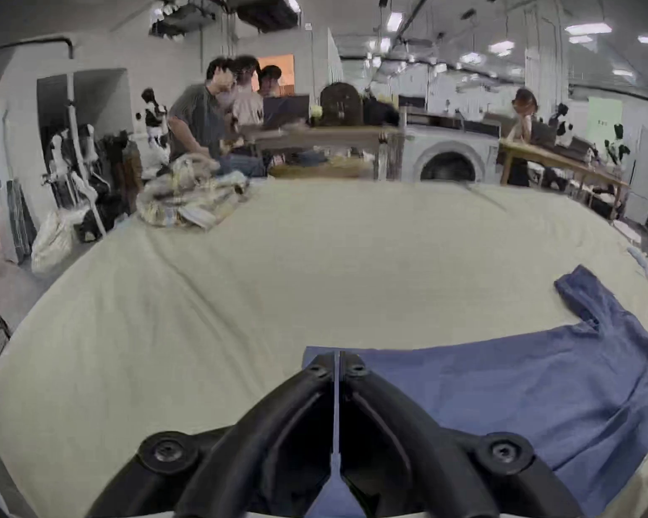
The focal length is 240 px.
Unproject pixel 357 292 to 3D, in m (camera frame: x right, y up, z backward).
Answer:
(0.048, -0.047, -0.336)

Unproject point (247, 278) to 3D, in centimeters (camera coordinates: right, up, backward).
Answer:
(-12.1, -3.1, -36.6)

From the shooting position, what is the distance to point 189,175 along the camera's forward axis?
0.605m

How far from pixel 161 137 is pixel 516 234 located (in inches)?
149.32

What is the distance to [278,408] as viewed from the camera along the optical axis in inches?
2.75

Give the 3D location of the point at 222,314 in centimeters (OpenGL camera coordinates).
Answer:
(-13.9, -7.6, -30.3)

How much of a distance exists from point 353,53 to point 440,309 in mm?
8135

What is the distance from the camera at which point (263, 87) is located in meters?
1.579

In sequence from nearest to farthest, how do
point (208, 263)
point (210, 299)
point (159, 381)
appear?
1. point (159, 381)
2. point (210, 299)
3. point (208, 263)

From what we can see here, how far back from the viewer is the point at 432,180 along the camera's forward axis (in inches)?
47.22

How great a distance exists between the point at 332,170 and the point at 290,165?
0.389 metres

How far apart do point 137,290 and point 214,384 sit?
250 mm

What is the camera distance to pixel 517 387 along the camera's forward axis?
179mm

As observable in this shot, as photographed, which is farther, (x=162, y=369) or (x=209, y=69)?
(x=209, y=69)

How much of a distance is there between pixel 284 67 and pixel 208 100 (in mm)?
4866

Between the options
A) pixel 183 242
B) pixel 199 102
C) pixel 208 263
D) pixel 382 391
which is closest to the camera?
pixel 382 391

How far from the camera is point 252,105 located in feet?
5.151

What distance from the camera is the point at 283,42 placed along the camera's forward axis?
157.16 inches

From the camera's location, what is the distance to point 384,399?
71mm

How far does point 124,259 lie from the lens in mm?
414

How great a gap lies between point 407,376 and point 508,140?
5.834ft

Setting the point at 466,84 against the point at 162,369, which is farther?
the point at 466,84

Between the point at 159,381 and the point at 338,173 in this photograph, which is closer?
the point at 159,381
